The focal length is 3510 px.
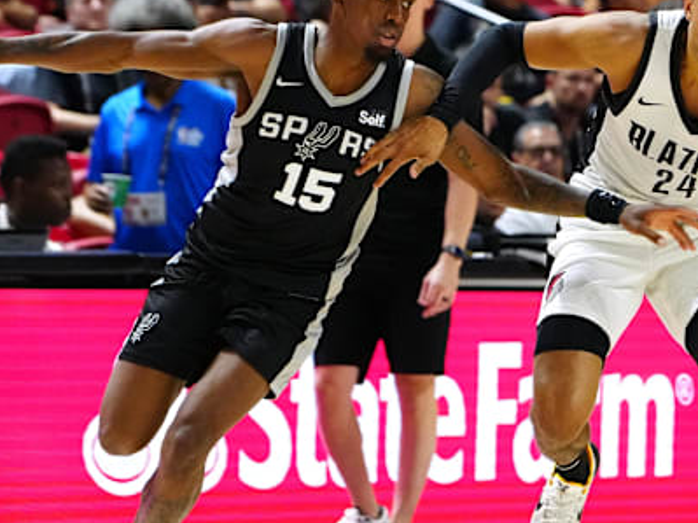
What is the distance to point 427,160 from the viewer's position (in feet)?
33.3

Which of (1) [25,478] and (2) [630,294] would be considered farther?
(1) [25,478]

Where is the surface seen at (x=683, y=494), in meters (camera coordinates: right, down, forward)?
(1.48, 1.03, 15.56)

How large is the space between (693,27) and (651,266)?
34.0 inches

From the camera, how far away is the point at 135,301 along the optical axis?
13.5 metres

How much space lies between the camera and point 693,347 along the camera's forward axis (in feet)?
35.1

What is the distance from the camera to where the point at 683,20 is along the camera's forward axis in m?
10.9

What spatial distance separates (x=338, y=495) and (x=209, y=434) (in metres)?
3.99

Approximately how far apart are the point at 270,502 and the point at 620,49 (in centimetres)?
377

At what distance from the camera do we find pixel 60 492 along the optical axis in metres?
13.2

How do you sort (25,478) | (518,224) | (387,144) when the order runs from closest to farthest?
(387,144)
(25,478)
(518,224)

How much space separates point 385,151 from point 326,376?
142 inches

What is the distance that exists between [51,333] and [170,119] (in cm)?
141

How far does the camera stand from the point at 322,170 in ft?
35.0

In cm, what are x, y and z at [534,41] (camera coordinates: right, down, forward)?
(58, -69, 1090)

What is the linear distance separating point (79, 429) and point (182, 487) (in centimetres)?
312

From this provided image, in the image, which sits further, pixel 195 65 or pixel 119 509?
pixel 119 509

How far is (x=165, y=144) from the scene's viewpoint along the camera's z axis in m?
14.2

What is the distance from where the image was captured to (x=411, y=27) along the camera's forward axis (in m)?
13.4

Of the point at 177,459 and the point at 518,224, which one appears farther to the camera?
the point at 518,224

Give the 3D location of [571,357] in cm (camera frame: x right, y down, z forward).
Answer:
(68, 29, 1068)

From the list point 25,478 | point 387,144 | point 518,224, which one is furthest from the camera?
point 518,224

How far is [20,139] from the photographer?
15458 mm
